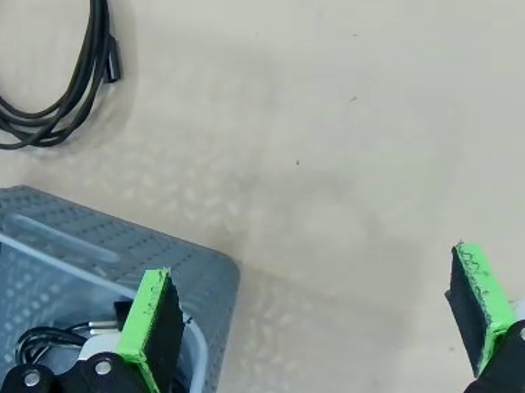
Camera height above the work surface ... 13.3 in
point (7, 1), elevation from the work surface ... 0.0 in
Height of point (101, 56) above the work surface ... 0.6 in
